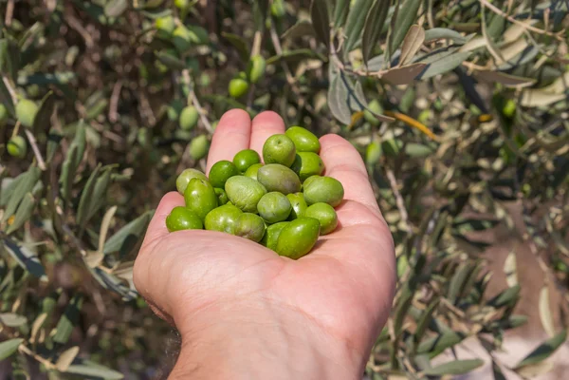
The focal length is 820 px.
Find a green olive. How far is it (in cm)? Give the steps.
Pixel: (298, 237)
Opposite edges: (280, 255), (317, 220)
Apparent size = sqrt((317 - 280)**2 + (255 - 220)**2) = 51 px
Real size ~ 2.1 cm
Distance from the camera = focal length * real size / apparent size = 820 * 2.1 / 51 = 33.8 cm
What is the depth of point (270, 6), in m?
0.422
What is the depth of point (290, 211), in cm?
38.5
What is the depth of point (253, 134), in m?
0.433
